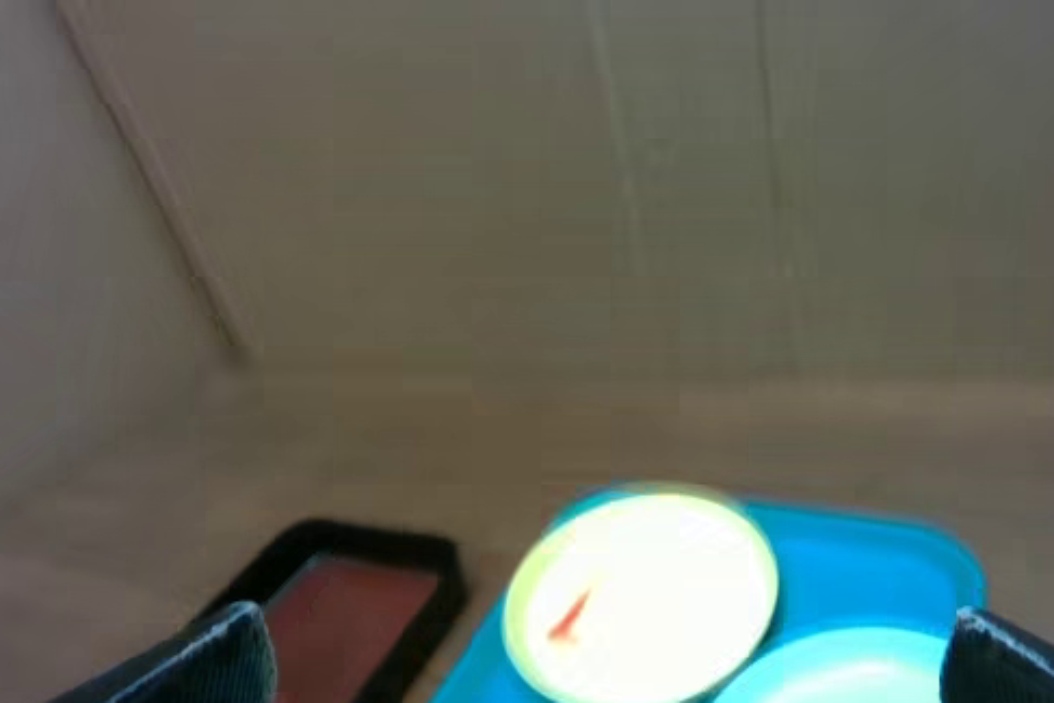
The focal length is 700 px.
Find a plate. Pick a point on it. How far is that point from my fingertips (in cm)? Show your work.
Where the fingertips would meet: at (602, 644), depth ≈ 9.5 cm
Plate: at (646, 582), depth ≈ 49.0 cm
Forward = object depth − fingertip depth = 49.0 − 9.5 = 39.5 cm
Right of the fingertips ≈ 3.0 cm
Down from the fingertips ≈ 10.2 cm
Straight-line distance = √(forward² + right² + down²) = √(39.5² + 3.0² + 10.2²) = 40.9 cm
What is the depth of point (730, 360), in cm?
70.3
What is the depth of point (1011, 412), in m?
0.558
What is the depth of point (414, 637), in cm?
46.7
